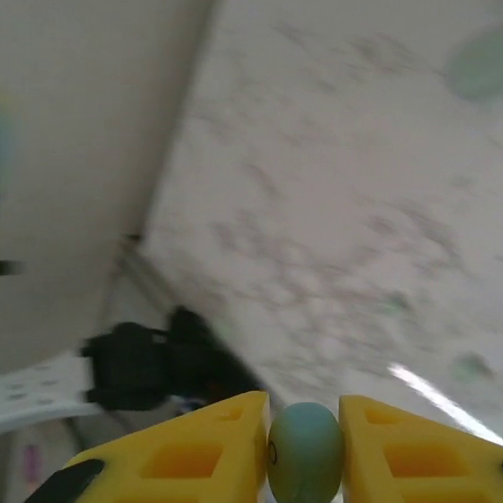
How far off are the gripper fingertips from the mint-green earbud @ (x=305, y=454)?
Around 0.5 in, I'd say.
